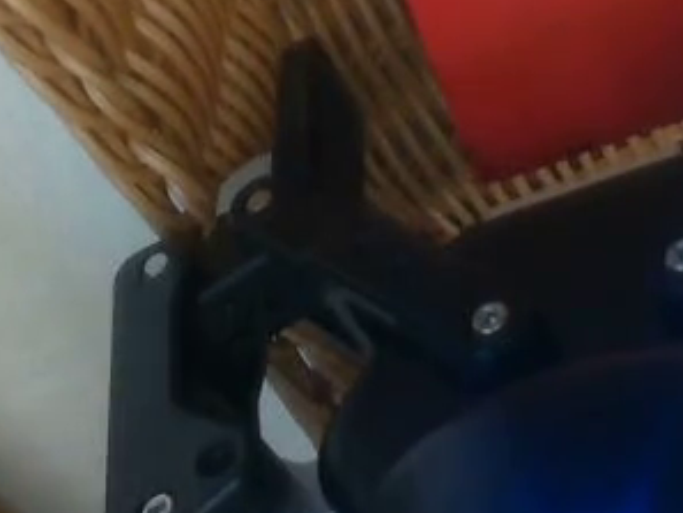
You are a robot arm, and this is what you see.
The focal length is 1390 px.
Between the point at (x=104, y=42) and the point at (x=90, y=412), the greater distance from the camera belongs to the point at (x=90, y=412).
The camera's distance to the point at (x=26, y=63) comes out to two hundred twenty-eight millimetres.
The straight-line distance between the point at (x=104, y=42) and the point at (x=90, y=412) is one hundred fifty-two millimetres.
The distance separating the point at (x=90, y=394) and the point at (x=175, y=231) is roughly one hundred twenty-five millimetres.
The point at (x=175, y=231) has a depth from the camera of two hundred forty-nine millimetres.
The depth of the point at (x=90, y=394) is three hundred sixty-two millimetres.
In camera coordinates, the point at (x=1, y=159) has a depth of three hundred nineteen millimetres.
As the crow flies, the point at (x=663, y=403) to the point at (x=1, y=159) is two hundred twenty-six millimetres.
